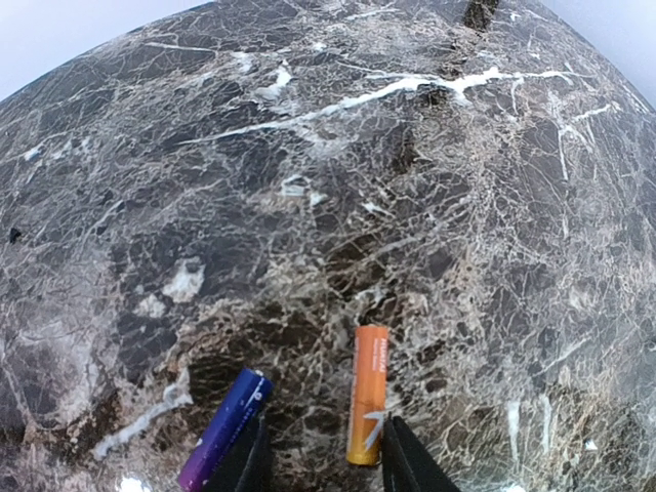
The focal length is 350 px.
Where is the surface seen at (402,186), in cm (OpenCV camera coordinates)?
(3.4, -2.5, 14.0)

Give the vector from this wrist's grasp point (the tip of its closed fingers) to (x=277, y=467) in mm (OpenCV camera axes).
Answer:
(-12, -5, -25)

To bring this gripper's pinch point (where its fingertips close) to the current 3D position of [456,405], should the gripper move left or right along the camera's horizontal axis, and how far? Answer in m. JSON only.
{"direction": "right", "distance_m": 0.045}

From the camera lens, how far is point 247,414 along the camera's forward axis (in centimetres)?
9.5

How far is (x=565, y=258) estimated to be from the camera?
0.137 m

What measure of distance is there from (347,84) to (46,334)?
17.2 centimetres

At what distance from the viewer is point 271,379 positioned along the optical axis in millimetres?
104

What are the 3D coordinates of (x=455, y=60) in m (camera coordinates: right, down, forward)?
(0.085, -0.116, 0.186)

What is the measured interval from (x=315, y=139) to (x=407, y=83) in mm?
68

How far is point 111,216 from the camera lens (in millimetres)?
119

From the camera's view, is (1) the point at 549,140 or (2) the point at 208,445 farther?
(1) the point at 549,140

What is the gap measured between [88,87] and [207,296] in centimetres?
13.7

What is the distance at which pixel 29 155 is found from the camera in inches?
4.96

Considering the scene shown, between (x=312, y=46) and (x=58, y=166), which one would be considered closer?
(x=58, y=166)

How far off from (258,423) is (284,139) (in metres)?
0.108

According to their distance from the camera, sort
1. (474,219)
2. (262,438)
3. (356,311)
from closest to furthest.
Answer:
(262,438) < (356,311) < (474,219)

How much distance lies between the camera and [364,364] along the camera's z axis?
102mm

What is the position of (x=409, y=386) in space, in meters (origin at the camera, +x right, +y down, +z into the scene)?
(0.030, 0.046, 0.108)

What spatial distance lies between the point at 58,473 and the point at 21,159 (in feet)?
0.459

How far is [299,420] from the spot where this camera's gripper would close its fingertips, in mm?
11

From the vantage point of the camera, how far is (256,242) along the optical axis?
4.82 inches

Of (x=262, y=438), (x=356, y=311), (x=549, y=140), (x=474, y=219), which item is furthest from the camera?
(x=549, y=140)

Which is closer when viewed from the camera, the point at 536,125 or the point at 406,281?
the point at 406,281

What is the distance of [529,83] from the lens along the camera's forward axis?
192 millimetres

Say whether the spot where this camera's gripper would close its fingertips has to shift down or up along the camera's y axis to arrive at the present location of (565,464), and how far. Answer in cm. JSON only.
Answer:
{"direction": "down", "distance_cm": 3.4}

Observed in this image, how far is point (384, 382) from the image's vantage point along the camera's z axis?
100 millimetres
